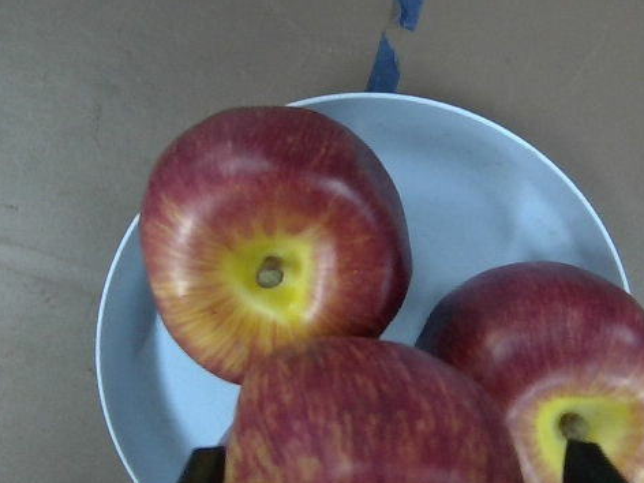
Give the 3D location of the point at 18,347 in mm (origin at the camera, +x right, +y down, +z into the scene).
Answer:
(-112, 39, 238)

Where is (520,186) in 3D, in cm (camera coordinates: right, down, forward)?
(6.6, -1.8, 20.9)

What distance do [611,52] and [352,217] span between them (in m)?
0.121

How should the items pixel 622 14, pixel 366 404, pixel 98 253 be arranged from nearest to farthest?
pixel 366 404 < pixel 622 14 < pixel 98 253

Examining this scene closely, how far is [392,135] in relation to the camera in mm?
206

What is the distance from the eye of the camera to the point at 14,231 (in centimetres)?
23.0

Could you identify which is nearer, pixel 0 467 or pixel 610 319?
pixel 610 319

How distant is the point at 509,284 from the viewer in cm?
17.6

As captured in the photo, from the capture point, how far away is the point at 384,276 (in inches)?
6.24

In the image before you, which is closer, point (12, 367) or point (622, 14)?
point (622, 14)

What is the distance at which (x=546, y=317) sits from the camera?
0.163 m

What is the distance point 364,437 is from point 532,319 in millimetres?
73

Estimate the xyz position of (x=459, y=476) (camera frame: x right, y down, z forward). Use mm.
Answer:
(24, 41, 109)

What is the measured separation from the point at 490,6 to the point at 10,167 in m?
0.174

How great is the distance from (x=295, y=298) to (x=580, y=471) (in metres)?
0.077

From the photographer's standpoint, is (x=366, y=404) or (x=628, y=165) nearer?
(x=366, y=404)

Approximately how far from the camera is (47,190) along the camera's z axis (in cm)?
22.7

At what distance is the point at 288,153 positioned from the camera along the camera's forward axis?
15.3 cm

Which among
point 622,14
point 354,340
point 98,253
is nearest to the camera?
point 354,340

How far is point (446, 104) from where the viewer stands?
0.642 ft

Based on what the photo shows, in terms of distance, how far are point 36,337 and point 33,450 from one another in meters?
0.045

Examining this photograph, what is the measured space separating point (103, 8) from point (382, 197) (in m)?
0.124

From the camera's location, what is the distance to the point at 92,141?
22.3 cm
